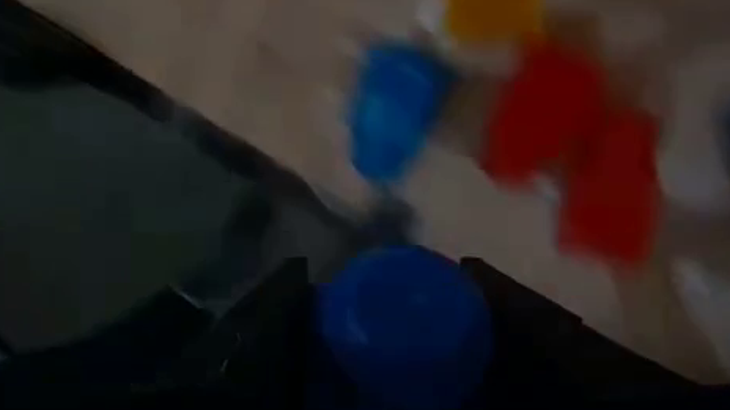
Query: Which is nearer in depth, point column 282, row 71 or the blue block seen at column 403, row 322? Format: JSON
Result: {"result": "blue block seen at column 403, row 322"}
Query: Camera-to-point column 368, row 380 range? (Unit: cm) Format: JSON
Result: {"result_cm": 7}
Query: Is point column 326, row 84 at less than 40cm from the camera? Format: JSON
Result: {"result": true}
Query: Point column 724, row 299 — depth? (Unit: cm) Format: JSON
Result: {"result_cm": 23}
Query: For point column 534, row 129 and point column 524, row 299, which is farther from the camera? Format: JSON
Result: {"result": "point column 534, row 129"}
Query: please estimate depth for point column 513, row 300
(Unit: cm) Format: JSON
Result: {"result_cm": 8}
